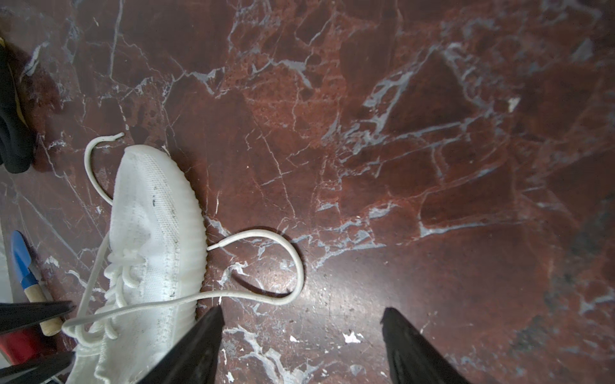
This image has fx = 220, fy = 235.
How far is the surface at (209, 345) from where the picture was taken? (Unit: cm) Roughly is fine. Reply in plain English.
The surface at (209, 345) lies at roughly 8 centimeters from the camera.
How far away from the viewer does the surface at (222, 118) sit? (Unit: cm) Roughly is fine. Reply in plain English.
The surface at (222, 118) sits 18 centimeters from the camera.
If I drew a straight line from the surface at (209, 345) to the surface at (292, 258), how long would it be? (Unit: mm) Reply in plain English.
The straight-line distance between the surface at (209, 345) and the surface at (292, 258) is 97 millimeters.
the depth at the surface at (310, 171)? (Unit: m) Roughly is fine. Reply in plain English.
The distance from the camera to the surface at (310, 171) is 0.16 meters.
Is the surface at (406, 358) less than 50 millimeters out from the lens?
no
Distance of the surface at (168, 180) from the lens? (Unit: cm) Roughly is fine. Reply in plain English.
The estimated depth of the surface at (168, 180) from the camera is 19 centimeters.
